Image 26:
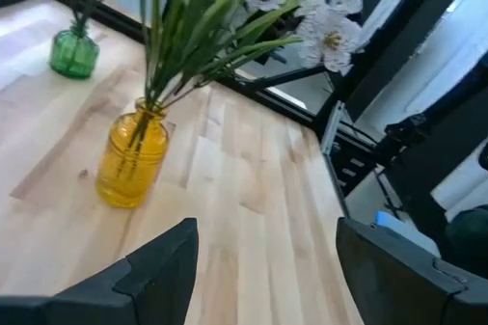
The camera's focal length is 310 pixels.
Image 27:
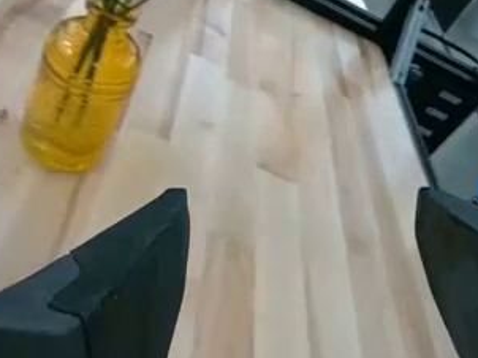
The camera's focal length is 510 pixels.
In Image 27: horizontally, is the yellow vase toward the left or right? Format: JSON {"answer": "left"}
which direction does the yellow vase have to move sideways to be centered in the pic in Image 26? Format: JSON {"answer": "right"}
